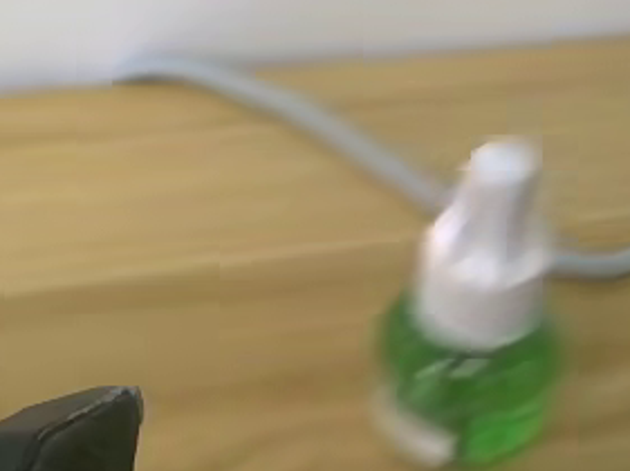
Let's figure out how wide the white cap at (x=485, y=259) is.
About 0.024 m

